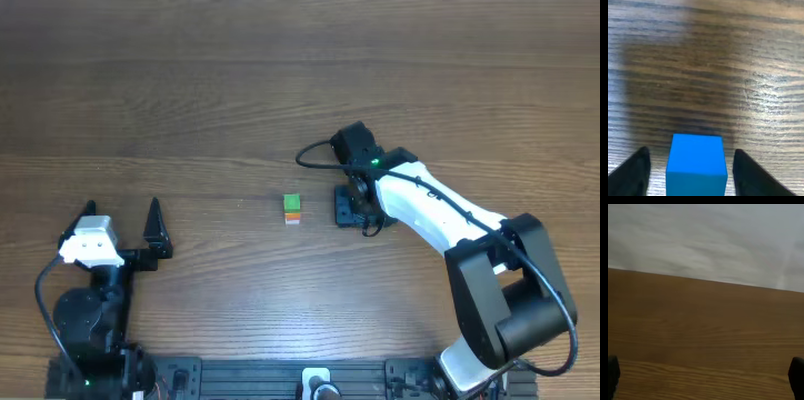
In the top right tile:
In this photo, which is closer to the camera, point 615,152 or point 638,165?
point 638,165

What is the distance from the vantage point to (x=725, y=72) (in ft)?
0.283

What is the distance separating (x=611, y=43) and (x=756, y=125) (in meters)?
0.079

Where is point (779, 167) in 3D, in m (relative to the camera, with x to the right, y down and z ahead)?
(0.042, 0.040, 0.110)

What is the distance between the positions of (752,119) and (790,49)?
3.6cm

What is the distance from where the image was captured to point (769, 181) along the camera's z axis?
68mm

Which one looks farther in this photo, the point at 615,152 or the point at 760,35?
the point at 615,152

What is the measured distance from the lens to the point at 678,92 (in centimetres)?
8.9

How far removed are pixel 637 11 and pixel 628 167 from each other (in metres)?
0.062

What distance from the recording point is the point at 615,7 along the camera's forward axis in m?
0.073

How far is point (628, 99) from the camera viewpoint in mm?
89

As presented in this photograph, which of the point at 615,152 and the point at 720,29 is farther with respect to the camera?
the point at 615,152

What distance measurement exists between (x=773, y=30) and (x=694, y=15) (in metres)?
0.033

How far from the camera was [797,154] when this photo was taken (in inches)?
4.20

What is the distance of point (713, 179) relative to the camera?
76mm

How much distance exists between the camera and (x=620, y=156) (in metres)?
0.103

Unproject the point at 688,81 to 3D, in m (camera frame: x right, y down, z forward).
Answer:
(-0.008, -0.008, 0.087)

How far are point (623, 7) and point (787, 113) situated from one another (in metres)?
0.089

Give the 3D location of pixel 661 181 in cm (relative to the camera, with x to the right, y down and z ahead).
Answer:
(-2.0, 3.7, 8.0)

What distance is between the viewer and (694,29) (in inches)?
3.09
